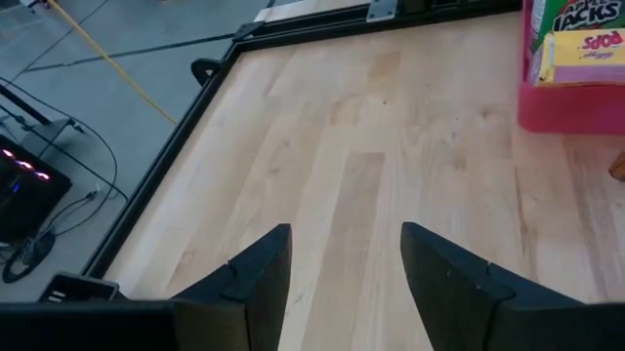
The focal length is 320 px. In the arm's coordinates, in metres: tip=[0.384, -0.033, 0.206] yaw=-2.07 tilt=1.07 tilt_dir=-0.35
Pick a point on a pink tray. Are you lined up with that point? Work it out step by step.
Pink tray: at (562, 107)
Going straight down, the gripper lands: below the picture
Offset right in the picture ≈ 0.200 m
Offset up in the picture ≈ 0.198 m
Picture right, in the arm's axes = (cos(yaw), sin(yaw)) = (cos(-2.07), sin(-2.07)) = (-0.479, -0.878)
Picture up, in the arm's axes = (-sin(yaw), cos(yaw)) = (0.878, -0.479)
Move = offset right * picture right + offset up * picture up = 0.200 * (-0.479, -0.878) + 0.198 * (0.878, -0.479) = (0.078, -0.270) m
Target = tip + move = (0.384, -0.033) + (0.078, -0.270) = (0.462, -0.303) m
Distance to move = sqrt(0.078^2 + (-0.270)^2) = 0.281 m
Lined up (within 0.02 m)? 0.281 >= 0.02, so no
